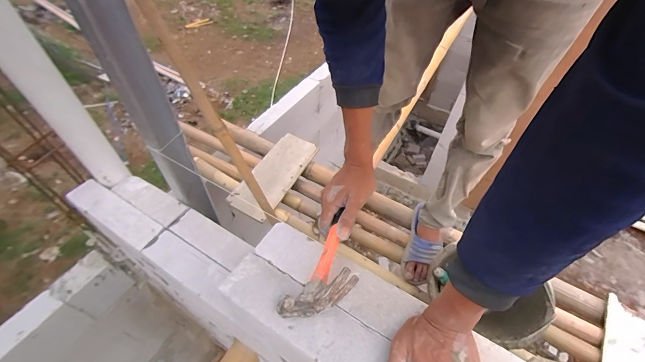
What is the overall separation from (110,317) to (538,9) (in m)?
1.634

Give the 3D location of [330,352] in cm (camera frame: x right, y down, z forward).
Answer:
(1.0, 22.7, 39.8)

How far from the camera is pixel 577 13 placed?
1.561ft

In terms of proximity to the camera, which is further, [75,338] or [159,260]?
[75,338]

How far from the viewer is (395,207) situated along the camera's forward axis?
3.678ft

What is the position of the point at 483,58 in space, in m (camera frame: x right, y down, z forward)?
(0.317, -0.241, 0.590)

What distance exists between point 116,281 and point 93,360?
383mm

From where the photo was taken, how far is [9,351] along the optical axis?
916 mm

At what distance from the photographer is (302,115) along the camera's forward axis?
1875mm

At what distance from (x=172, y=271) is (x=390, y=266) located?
0.644 m

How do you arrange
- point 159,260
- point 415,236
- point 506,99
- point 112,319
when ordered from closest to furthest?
point 506,99 < point 159,260 < point 415,236 < point 112,319

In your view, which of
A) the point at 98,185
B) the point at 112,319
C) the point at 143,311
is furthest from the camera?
the point at 143,311

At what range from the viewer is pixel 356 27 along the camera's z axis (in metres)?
0.420

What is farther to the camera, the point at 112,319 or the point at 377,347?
the point at 112,319

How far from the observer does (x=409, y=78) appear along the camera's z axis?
0.696m

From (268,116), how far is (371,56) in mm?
1260

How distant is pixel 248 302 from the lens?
433 mm

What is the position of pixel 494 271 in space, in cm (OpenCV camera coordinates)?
(16.2, 8.6, 28.4)

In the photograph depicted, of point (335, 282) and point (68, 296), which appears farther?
point (68, 296)

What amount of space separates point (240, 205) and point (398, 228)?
1.857 ft

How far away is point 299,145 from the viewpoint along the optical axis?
124.6 cm

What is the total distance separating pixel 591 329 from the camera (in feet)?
2.957

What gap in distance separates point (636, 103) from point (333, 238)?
35.7 cm
